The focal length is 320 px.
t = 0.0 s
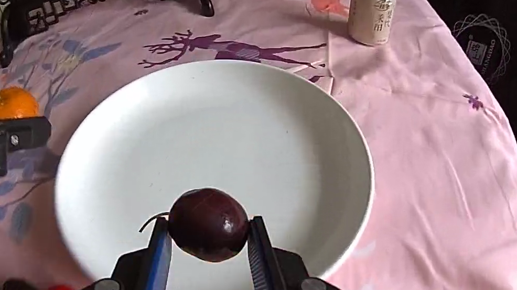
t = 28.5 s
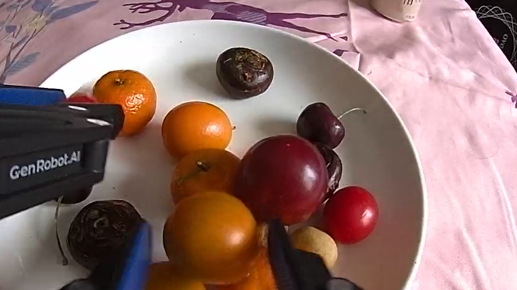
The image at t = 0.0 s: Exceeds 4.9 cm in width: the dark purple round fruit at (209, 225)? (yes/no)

No

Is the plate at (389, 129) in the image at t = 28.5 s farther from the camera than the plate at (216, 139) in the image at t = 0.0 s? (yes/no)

No

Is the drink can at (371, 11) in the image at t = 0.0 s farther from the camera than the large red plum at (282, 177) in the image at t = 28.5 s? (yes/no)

Yes

